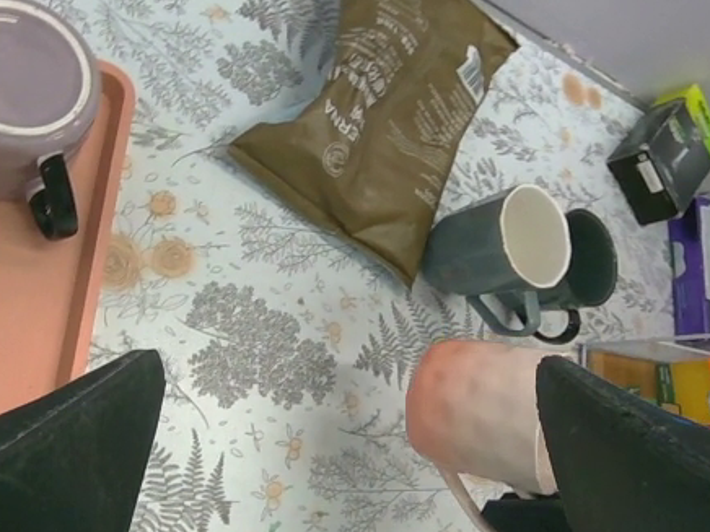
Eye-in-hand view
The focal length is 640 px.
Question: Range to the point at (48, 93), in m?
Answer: around 0.321 metres

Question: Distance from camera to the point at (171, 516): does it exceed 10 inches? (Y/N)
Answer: Y

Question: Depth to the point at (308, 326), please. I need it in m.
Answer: around 0.502 metres

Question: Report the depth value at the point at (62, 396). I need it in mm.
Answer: around 110 millimetres

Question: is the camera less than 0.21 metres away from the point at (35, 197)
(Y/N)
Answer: N

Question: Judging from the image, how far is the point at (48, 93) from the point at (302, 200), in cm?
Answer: around 21.7 centimetres

